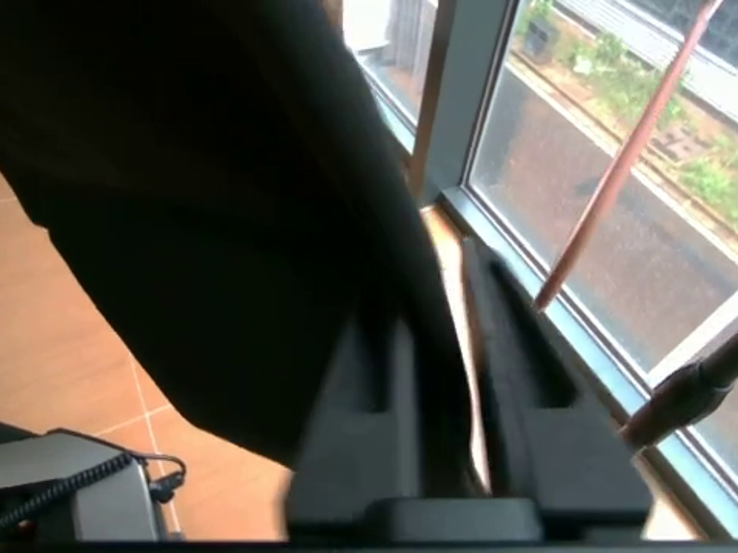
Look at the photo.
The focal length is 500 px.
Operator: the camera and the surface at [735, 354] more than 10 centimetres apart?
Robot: Yes.
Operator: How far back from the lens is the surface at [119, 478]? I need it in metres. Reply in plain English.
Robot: The distance between the lens and the surface at [119, 478] is 0.797 metres.
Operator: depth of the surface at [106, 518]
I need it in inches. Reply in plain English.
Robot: The surface at [106, 518] is at a depth of 29.9 inches.
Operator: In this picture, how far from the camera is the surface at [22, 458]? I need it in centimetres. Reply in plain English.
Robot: In this image, the depth of the surface at [22, 458] is roughly 80.5 centimetres.
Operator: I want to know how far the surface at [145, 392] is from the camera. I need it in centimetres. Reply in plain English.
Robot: The camera sees the surface at [145, 392] at a depth of 115.2 centimetres.
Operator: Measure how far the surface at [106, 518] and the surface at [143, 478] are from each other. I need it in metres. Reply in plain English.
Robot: The distance separating the surface at [106, 518] and the surface at [143, 478] is roughly 0.070 metres.
